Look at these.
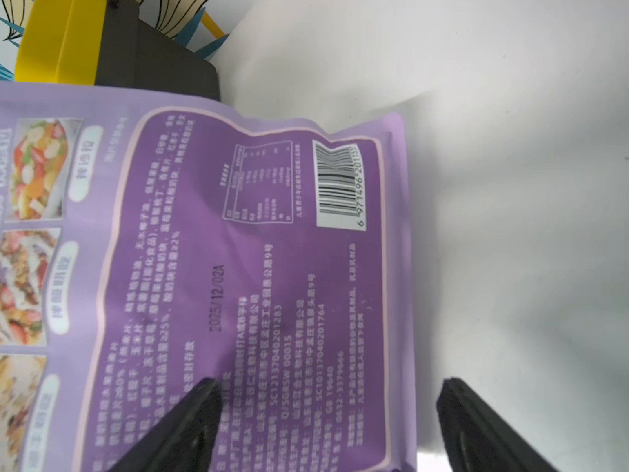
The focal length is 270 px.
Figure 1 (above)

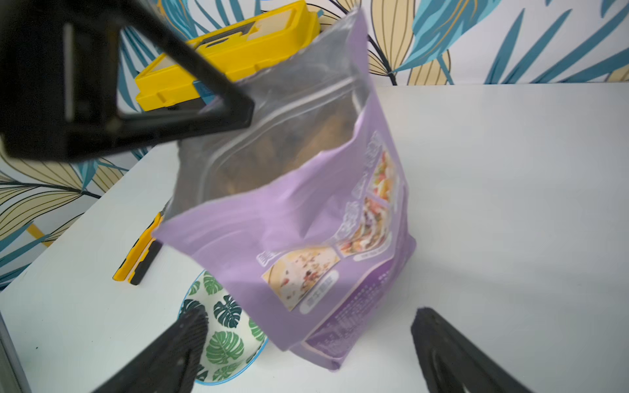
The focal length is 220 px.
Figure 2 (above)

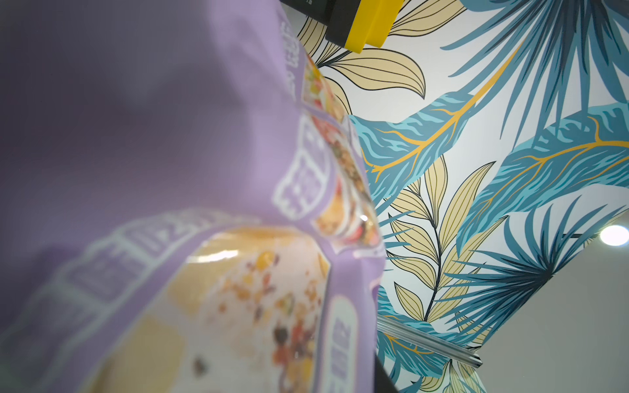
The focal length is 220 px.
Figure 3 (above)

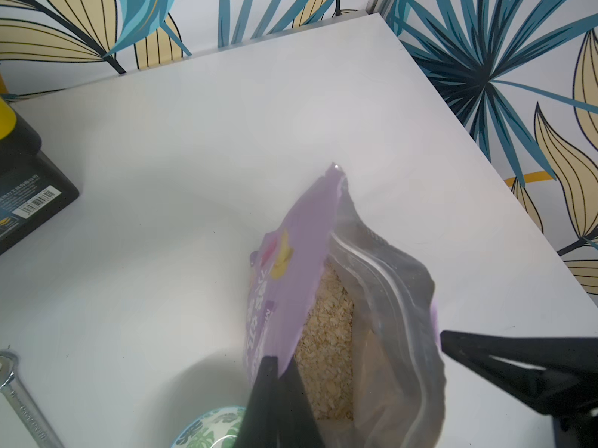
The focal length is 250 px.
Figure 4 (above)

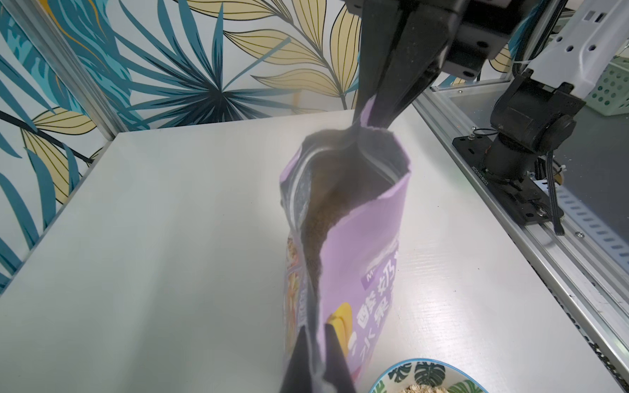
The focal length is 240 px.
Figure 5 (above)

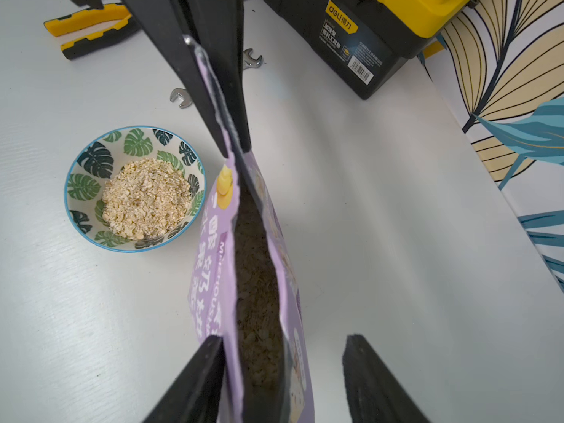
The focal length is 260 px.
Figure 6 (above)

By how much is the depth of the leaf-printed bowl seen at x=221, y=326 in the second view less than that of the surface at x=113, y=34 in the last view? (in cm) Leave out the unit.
6.3
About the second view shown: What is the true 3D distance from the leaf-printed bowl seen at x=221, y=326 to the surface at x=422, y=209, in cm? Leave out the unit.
29.4
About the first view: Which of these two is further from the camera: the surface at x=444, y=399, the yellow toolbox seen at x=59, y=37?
yellow toolbox seen at x=59, y=37
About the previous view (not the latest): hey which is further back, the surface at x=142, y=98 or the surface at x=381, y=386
surface at x=142, y=98
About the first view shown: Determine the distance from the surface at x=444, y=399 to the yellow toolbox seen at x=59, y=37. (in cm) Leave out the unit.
39.6
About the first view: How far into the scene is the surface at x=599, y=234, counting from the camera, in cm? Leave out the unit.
9.4
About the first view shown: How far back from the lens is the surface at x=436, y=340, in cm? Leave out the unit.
13.4
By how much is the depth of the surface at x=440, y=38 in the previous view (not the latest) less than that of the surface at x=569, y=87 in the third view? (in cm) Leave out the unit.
34.9
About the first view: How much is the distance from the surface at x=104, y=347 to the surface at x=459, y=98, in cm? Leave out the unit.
18.3
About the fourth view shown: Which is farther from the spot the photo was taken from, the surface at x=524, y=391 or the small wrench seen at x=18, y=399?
small wrench seen at x=18, y=399
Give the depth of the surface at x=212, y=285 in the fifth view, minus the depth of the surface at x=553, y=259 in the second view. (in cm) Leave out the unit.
8.5
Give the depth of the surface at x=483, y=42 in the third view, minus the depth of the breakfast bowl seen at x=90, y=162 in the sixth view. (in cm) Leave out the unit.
19.6
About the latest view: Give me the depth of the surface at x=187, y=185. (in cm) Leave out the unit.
28.6
